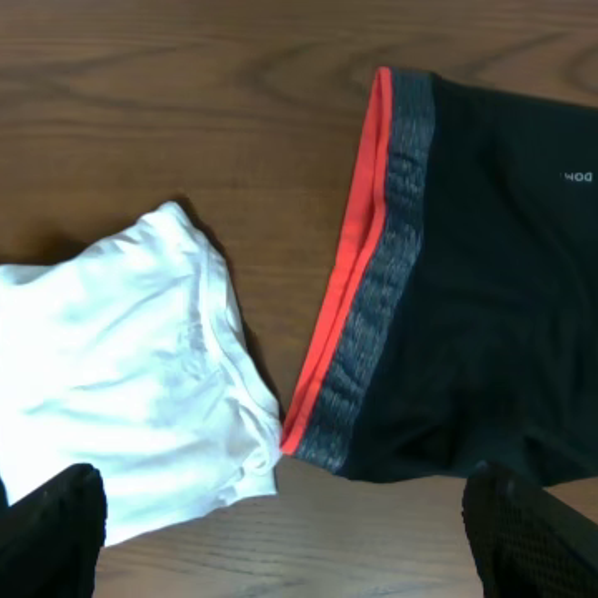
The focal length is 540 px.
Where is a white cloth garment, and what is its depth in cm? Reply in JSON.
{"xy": [125, 391], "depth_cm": 38.6}
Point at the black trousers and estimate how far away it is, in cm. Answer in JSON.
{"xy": [575, 251], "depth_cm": 44.9}
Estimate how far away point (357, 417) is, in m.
0.433
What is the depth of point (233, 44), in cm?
51.2
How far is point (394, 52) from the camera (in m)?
0.497
